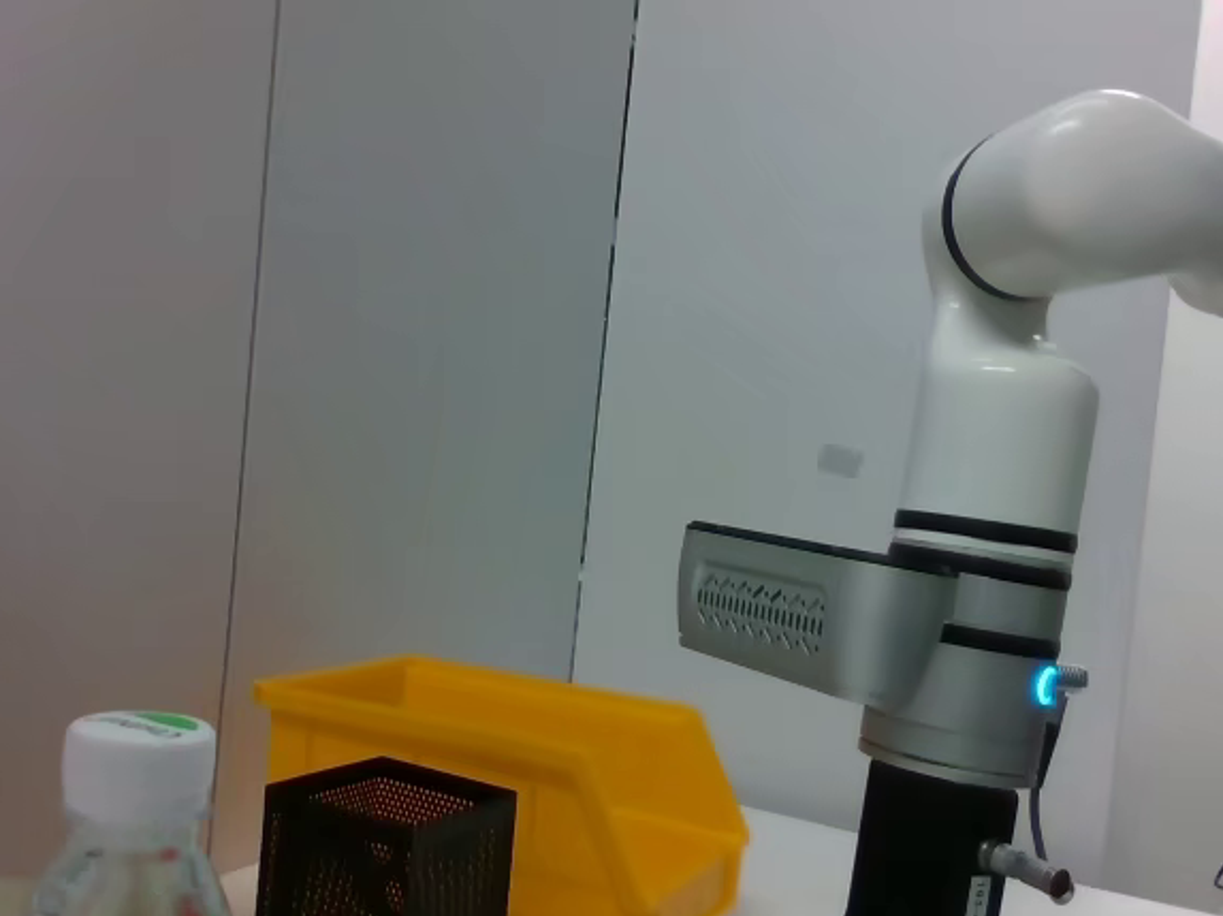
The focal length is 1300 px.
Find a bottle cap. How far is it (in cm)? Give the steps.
Location: (139, 767)
Endpoints: (62, 768), (212, 768)
Span in pixels = 212 - 62 = 150 px
Physical span ~ 3.1 cm
Depth = focal length * physical span / span in pixels = 1300 * 3.1 / 150 = 26.9 cm
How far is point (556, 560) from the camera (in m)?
1.004
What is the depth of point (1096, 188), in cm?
42.9
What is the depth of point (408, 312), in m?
0.805
